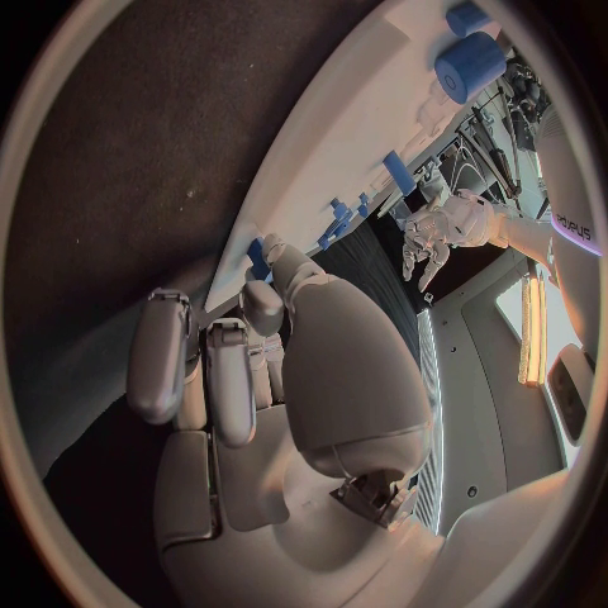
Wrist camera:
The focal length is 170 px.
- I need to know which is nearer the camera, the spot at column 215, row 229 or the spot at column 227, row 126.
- the spot at column 227, row 126
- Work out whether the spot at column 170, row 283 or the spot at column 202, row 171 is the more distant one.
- the spot at column 170, row 283
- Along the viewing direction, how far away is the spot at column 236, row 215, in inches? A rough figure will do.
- 4 inches
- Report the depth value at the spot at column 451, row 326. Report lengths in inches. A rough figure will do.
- 72 inches
